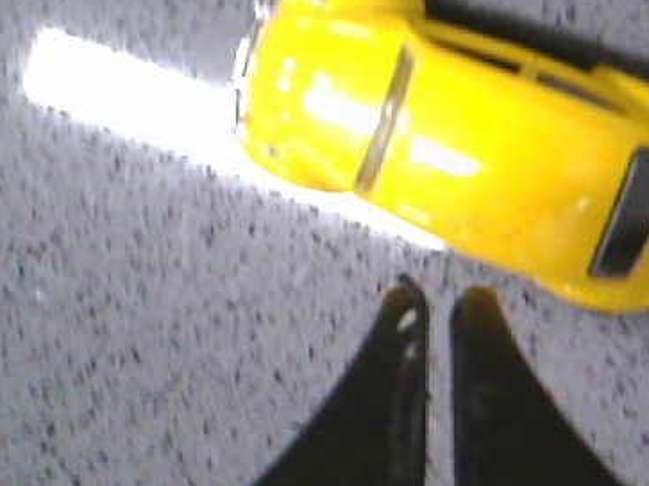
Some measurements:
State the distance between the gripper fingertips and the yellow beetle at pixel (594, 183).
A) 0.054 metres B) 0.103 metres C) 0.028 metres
A
